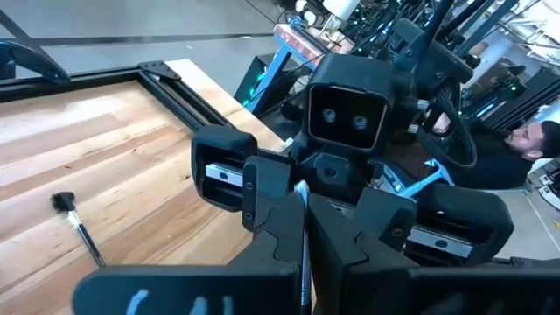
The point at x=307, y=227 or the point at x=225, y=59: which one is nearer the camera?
The point at x=307, y=227
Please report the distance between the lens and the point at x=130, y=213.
36.3 cm
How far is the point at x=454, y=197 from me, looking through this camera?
15.1 cm
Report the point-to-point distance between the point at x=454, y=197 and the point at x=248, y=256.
13.5 cm
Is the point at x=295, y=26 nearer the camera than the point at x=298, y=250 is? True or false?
False
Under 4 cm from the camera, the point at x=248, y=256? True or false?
False
